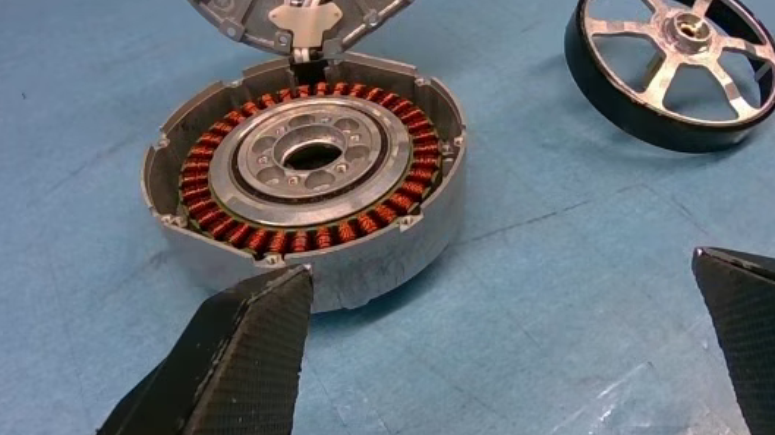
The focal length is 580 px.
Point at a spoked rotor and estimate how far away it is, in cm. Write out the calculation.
Position in the image: (677, 57)
Endpoints: (574, 10), (773, 110)
Span in the image = sqrt((773 - 574)^2 + (110 - 10)^2) = 223 px
Physical span: about 8.0 cm
Depth = focal length * physical span / span in the image = 580 * 8.0 / 223 = 20.8 cm
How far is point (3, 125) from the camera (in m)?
0.221
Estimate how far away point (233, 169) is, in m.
0.165
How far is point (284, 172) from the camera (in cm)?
16.2
